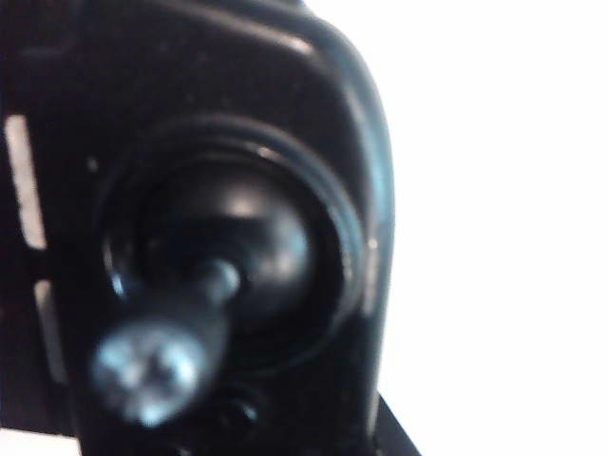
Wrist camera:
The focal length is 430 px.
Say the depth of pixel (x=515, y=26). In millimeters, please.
73 mm
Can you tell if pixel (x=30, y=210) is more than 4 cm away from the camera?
Yes
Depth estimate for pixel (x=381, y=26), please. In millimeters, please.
76 mm
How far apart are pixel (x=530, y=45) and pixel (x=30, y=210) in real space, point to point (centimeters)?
8.4 cm
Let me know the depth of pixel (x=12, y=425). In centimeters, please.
8.1 cm
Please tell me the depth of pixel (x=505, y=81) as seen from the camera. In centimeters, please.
7.7 cm
